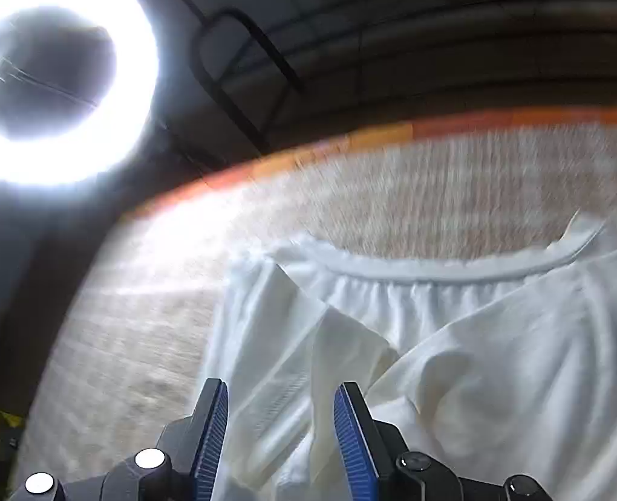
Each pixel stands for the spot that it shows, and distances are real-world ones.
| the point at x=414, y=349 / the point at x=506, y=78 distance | 77.5 centimeters |
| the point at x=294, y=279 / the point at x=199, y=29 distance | 82.1 centimeters |
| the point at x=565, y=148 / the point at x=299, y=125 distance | 81.8 centimeters |
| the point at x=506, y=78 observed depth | 67.1 centimeters |
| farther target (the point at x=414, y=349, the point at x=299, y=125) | the point at x=299, y=125 |
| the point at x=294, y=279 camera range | 23.1 centimeters |
